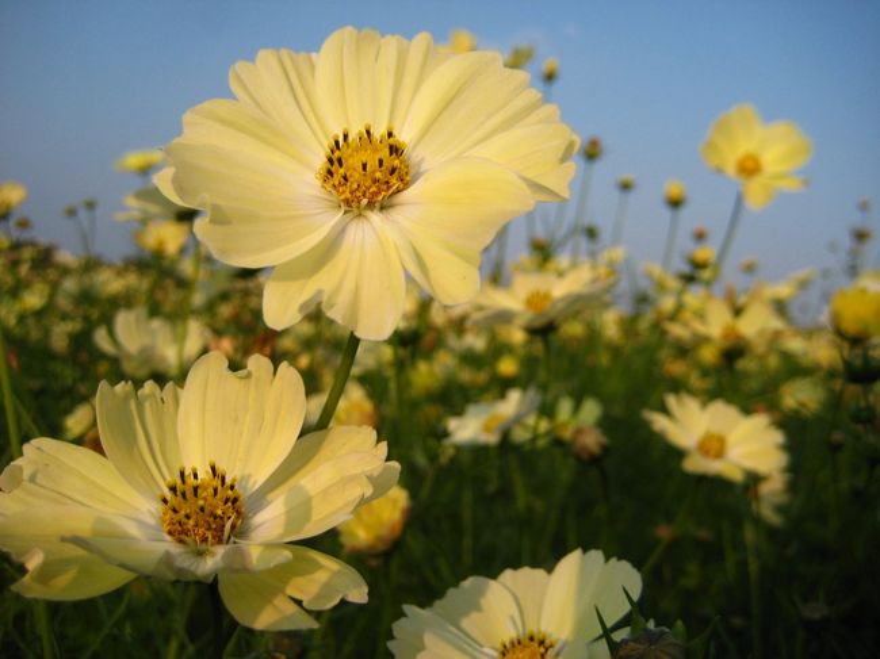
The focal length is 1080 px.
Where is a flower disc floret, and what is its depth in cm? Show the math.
Pixel: (364, 168)
Opposite edges: (318, 179), (406, 158)
Size in the image = sqrt((406 - 318)^2 + (179 - 158)^2) = 90 px
Real size: about 1.5 cm
Distance = focal length * real size / size in the image = 1080 * 1.5 / 90 = 18.0 cm
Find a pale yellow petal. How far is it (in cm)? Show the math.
Pixel: (240, 417)
Opposite edges: (182, 447), (302, 384)
Size in the image = sqrt((302 - 182)^2 + (447 - 384)^2) = 136 px
Real size: about 2.0 cm
Distance = focal length * real size / size in the image = 1080 * 2.0 / 136 = 15.9 cm
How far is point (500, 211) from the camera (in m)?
0.158
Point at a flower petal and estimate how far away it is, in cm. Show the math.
Pixel: (343, 280)
Opposite edges: (263, 301), (401, 265)
Size in the image = sqrt((401 - 263)^2 + (301 - 265)^2) = 143 px
Real size: about 2.1 cm
Distance = focal length * real size / size in the image = 1080 * 2.1 / 143 = 15.9 cm
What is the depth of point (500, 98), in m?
0.177
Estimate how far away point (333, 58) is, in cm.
17.8
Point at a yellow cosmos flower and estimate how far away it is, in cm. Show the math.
Pixel: (367, 173)
Opposite edges: (172, 198), (574, 141)
Size in the image = sqrt((574 - 172)^2 + (198 - 141)^2) = 406 px
Real size: about 6.5 cm
Distance = focal length * real size / size in the image = 1080 * 6.5 / 406 = 17.3 cm
